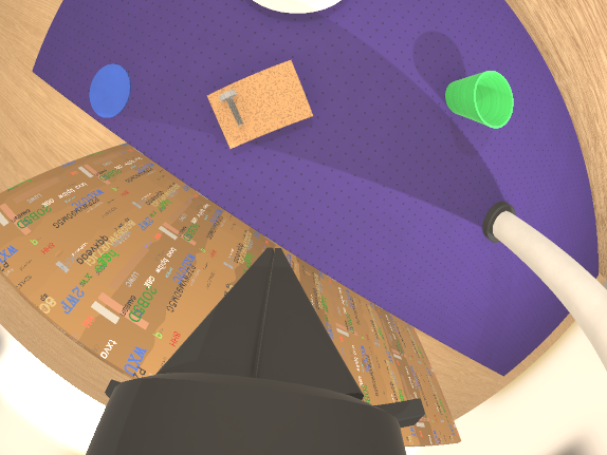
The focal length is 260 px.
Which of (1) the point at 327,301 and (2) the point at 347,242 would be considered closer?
(2) the point at 347,242

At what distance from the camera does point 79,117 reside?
0.891m

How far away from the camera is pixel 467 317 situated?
0.585 metres

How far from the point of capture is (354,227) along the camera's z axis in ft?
1.463

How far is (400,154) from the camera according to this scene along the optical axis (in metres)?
0.392

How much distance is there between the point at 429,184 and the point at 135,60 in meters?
0.543

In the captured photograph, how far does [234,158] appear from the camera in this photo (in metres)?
0.384

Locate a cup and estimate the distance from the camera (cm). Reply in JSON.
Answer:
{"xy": [488, 98], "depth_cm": 30.8}

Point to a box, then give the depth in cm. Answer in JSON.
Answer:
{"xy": [261, 103], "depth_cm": 32.7}

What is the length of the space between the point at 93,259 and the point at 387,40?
76.0cm

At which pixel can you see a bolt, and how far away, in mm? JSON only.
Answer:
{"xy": [232, 105], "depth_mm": 312}

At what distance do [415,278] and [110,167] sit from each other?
1046 millimetres

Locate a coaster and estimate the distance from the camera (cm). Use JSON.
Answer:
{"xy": [110, 91], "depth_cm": 30.9}

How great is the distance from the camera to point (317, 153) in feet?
1.270

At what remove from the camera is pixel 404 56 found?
32.1 centimetres

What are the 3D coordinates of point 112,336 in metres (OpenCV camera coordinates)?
(-0.387, 0.227, 0.397)

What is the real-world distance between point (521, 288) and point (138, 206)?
1240 millimetres

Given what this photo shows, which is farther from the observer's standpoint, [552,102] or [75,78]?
[552,102]

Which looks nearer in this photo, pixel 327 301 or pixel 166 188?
pixel 166 188

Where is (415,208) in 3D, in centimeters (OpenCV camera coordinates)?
(20.0, -3.3, 43.5)

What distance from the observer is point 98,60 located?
0.282 m
